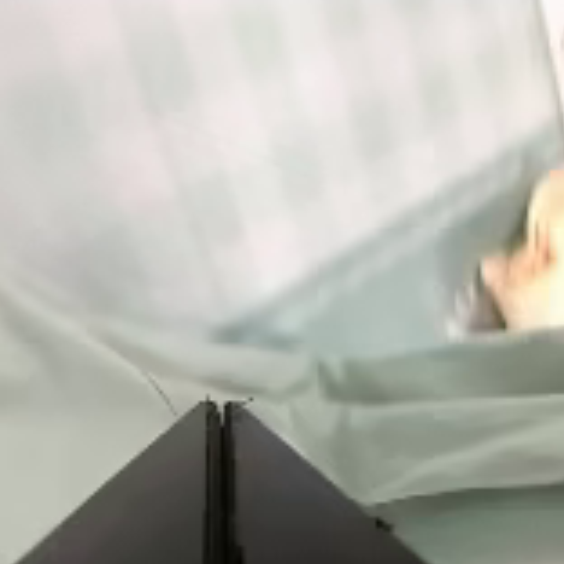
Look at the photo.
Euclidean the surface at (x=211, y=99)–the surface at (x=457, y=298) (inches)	10.2
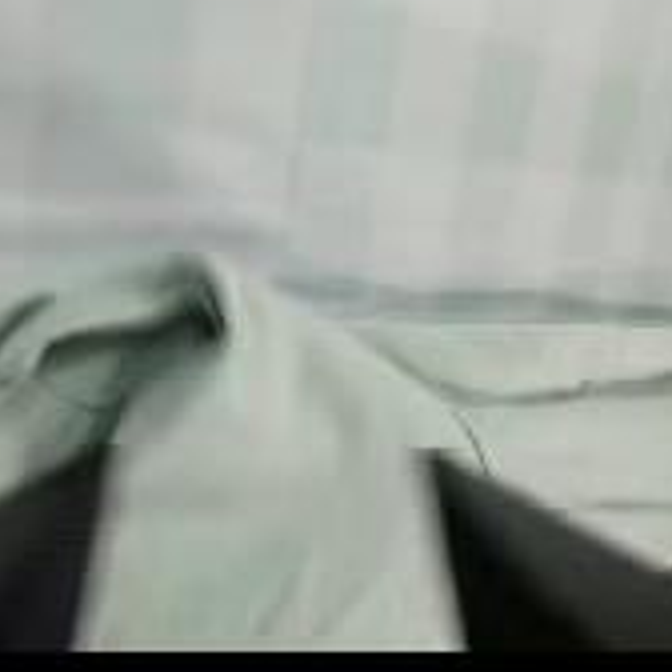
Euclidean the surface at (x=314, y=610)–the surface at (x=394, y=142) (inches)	6.2
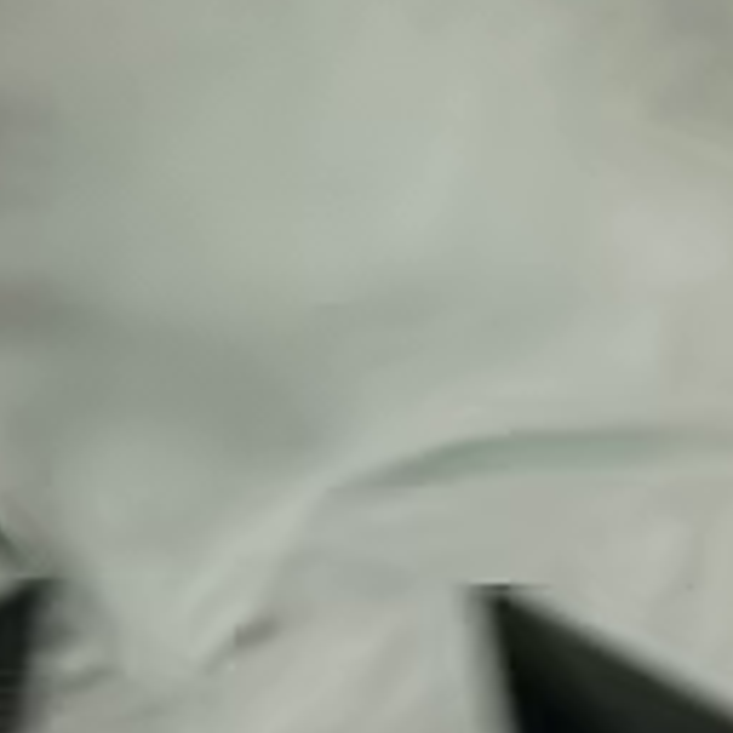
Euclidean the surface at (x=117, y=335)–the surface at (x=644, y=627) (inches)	5.5
